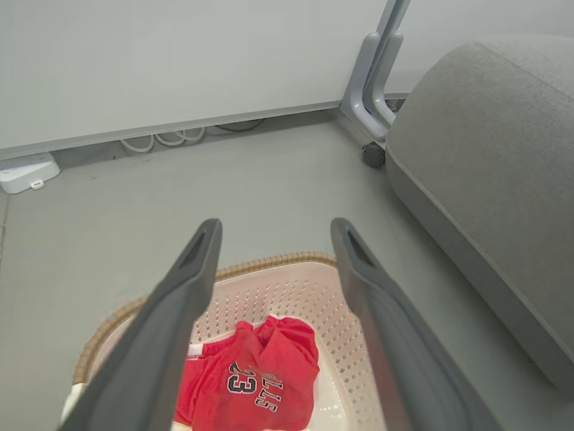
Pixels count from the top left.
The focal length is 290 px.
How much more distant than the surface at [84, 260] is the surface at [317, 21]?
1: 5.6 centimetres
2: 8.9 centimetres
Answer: 2
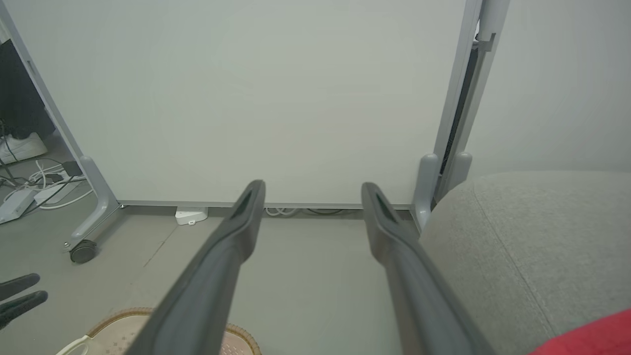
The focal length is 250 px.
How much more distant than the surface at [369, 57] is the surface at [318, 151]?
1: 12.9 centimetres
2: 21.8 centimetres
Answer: 1
